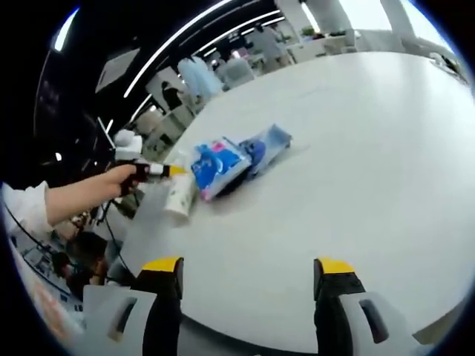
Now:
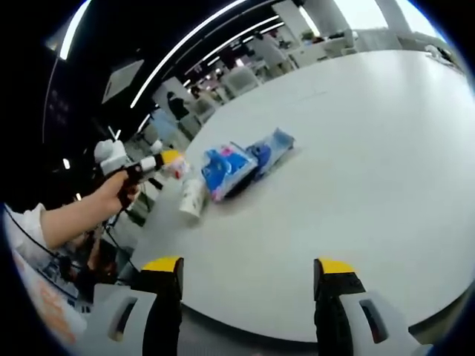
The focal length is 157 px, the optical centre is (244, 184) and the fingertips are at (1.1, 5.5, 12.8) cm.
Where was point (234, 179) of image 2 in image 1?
[225, 178]
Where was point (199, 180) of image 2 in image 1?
[188, 177]
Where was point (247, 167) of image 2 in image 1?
[240, 166]
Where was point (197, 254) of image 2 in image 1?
[188, 255]
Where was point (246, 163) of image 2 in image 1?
[238, 161]
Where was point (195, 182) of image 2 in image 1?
[184, 179]
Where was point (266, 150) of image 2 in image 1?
[260, 147]
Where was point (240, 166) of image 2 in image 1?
[232, 165]
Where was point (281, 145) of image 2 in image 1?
[277, 143]
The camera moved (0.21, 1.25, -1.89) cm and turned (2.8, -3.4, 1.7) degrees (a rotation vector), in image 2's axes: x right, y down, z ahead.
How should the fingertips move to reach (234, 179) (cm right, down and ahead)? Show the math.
In image 1: (225, 178)
Lens distortion: small
Corrected for the turn = (225, 178) rotated by (-2.8, 3.4, -1.7) degrees = (234, 186)
Disparity in y = 186 - 179 = 7 px, too small to triangulate
Depth ≈ 27.6 cm
Right of the camera = (x - centre x) · depth / focal length = (234 - 244) · 27.6 / 157 = -1.8 cm
Down from the camera = (y - centre y) · depth / focal length = (179 - 184) · 27.6 / 157 = -0.9 cm
Offset = (right, down, depth) - fingertips = (-1.8, -0.9, 27.6) - (1.1, 5.5, 12.8) = (-2.9, -6.4, 14.8) cm
Between the fingers? no
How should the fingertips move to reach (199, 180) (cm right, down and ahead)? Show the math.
In image 1: (188, 177)
Lens distortion: small
Corrected for the turn = (188, 177) rotated by (-2.8, 3.4, -1.7) degrees = (198, 186)
Disparity in y = 186 - 180 = 6 px, too small to triangulate
Depth ≈ 34.4 cm
Right of the camera ≈ -10.2 cm
Down from the camera ≈ -1.0 cm
Offset = (right, down, depth) - fingertips = (-10.2, -1.0, 34.4) - (1.1, 5.5, 12.8) = (-11.3, -6.5, 21.6) cm
Between the fingers? no
